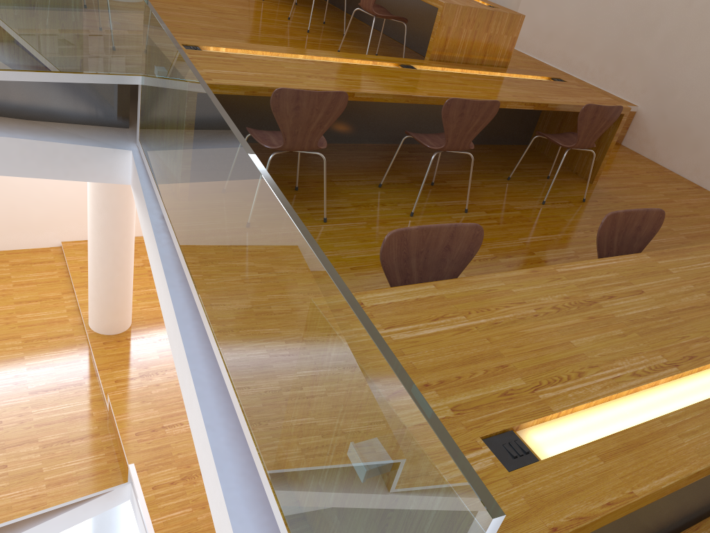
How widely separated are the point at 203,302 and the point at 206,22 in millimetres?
3166

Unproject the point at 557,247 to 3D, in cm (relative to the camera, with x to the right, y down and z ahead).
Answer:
(118, -11, 359)

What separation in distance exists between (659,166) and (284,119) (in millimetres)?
4082

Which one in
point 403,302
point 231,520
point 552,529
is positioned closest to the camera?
point 552,529

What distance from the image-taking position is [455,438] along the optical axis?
1.25 meters

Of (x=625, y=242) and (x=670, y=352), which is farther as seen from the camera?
(x=625, y=242)

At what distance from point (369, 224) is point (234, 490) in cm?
164

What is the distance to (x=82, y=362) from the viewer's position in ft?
20.0

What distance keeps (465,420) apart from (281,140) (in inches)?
81.7

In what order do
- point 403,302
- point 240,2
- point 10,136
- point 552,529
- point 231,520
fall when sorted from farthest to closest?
point 240,2
point 10,136
point 231,520
point 403,302
point 552,529

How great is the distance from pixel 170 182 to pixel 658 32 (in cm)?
473

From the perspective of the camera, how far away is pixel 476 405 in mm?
1346

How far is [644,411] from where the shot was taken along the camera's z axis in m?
1.49

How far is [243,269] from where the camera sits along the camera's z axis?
1910mm

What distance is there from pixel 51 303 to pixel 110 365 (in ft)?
4.15

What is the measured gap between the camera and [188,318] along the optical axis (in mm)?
2649

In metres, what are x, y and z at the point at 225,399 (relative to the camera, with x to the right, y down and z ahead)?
(-0.50, 0.51, 2.37)

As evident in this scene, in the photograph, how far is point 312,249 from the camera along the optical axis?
1426 millimetres

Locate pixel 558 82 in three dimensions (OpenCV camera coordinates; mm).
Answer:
(1519, -1368, 4588)

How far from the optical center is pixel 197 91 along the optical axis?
2291mm

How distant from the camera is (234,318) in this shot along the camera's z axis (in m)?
2.03

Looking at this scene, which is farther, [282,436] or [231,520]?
[231,520]

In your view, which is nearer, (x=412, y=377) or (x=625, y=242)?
(x=412, y=377)
